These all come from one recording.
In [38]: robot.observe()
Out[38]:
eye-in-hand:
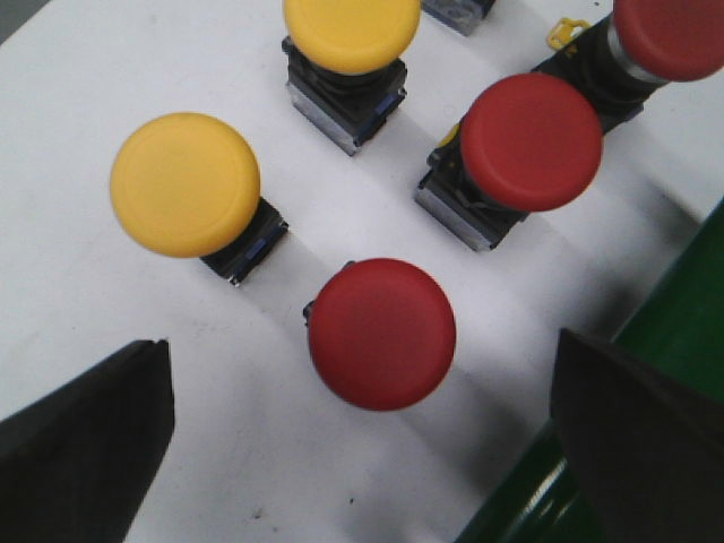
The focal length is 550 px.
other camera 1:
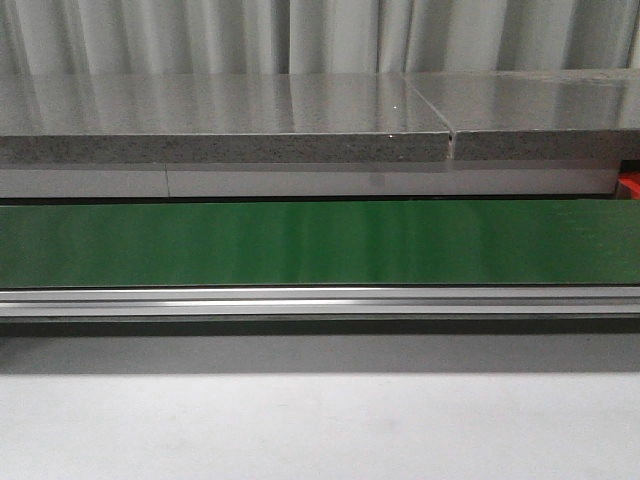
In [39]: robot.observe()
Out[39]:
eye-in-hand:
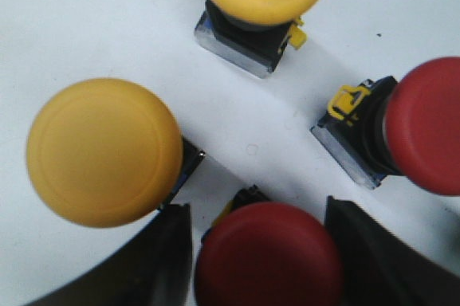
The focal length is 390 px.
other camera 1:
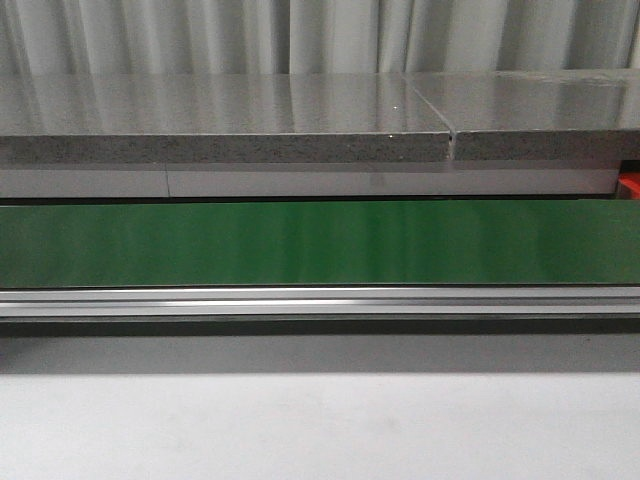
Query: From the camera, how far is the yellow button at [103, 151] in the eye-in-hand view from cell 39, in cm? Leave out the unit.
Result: 9.9
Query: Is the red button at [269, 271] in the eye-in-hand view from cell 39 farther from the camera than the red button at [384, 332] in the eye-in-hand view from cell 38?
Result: No.
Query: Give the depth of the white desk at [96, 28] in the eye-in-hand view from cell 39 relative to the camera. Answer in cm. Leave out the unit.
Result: 17.6
